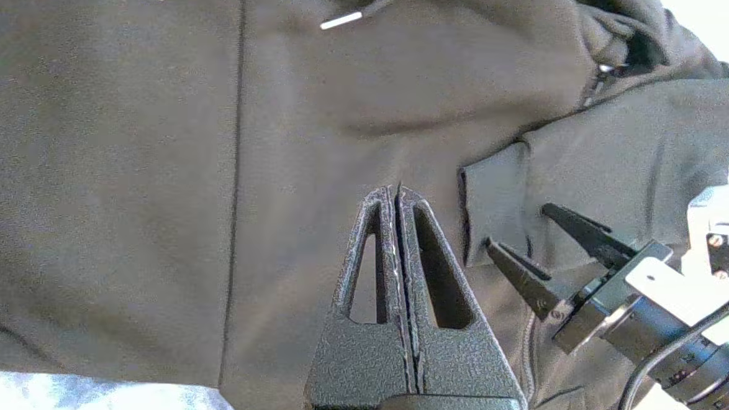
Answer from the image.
[INFO] the point at (534, 346) observed depth: 35.7 centimetres
[INFO] depth reading for the point at (30, 151): 16.9 centimetres
[INFO] lens-to-point at (312, 341) distance: 23.7 centimetres
[INFO] the point at (431, 37)/the point at (559, 408) closer to camera: the point at (431, 37)
[INFO] the point at (315, 32) depth estimate: 20.9 centimetres
